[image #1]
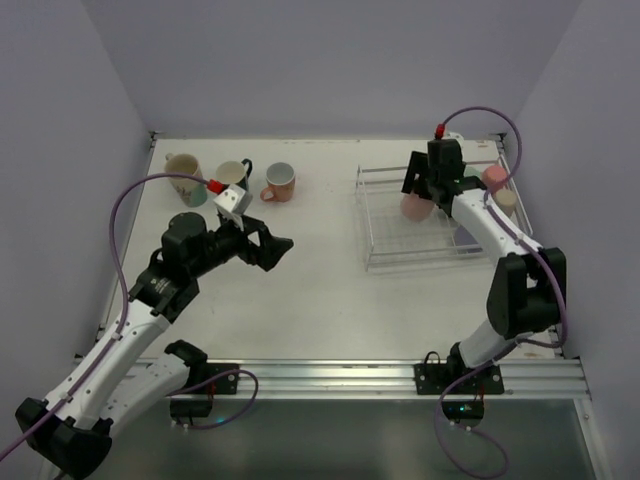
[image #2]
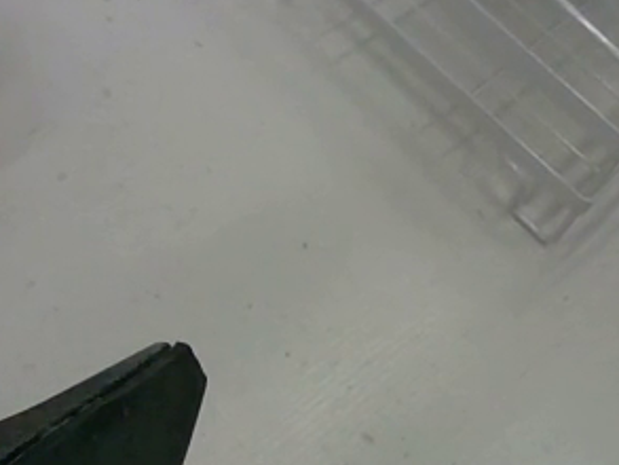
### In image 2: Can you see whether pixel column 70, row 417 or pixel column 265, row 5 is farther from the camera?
Pixel column 265, row 5.

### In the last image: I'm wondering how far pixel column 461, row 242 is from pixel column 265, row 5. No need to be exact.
19cm.

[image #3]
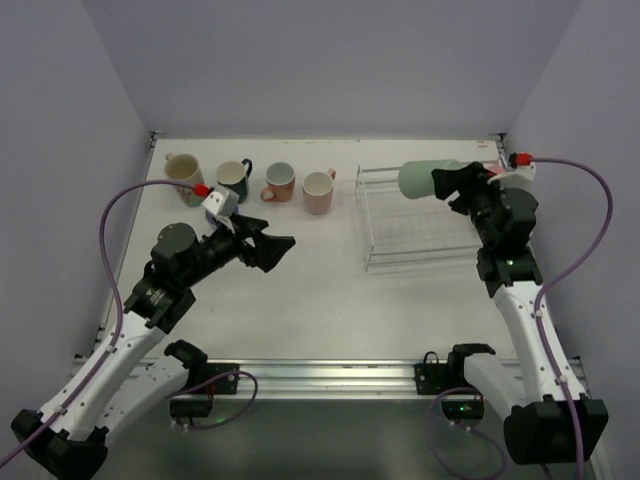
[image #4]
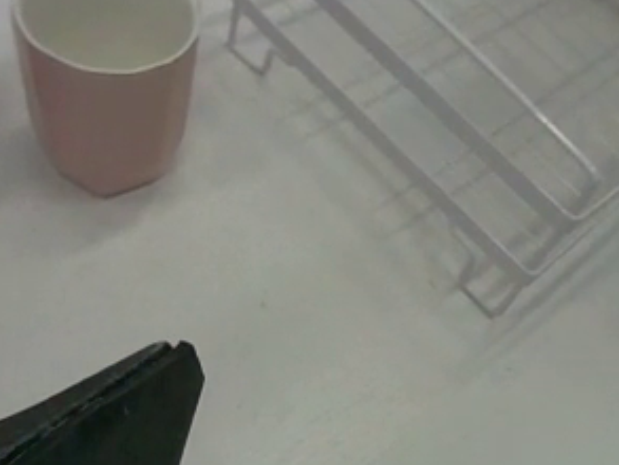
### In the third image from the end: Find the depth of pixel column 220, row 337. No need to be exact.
41cm.

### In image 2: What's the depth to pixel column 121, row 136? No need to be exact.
46cm.

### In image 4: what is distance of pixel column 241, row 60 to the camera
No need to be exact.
56cm.

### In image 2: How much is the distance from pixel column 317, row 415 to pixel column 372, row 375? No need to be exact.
3cm.

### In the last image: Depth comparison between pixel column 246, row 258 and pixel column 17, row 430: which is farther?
Pixel column 246, row 258.

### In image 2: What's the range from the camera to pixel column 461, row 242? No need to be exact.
45cm.

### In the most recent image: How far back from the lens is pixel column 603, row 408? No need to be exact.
47cm.

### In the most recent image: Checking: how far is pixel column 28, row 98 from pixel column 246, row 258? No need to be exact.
14cm.

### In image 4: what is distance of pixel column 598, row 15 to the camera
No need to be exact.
67cm.

